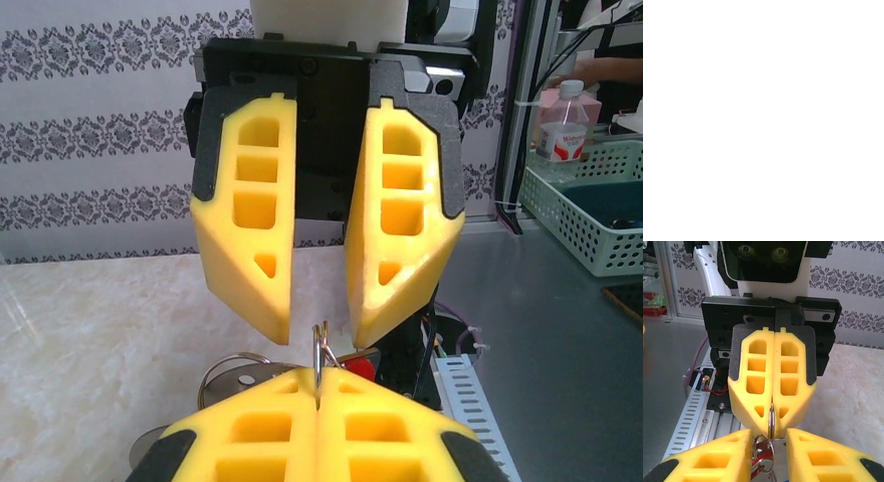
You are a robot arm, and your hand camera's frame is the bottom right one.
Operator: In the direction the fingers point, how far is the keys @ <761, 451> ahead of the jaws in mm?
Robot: 6mm
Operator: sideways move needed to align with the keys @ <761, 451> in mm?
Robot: 5mm to the left
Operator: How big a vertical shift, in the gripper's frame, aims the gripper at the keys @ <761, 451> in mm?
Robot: 17mm down
